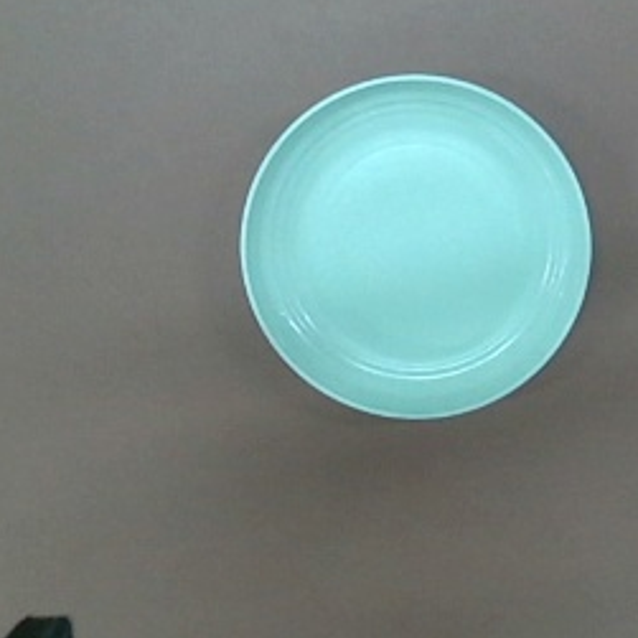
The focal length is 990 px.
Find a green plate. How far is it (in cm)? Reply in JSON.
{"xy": [413, 222], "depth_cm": 57.4}
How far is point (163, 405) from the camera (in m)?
0.60
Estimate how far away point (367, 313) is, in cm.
58.2
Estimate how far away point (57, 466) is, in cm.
60.3
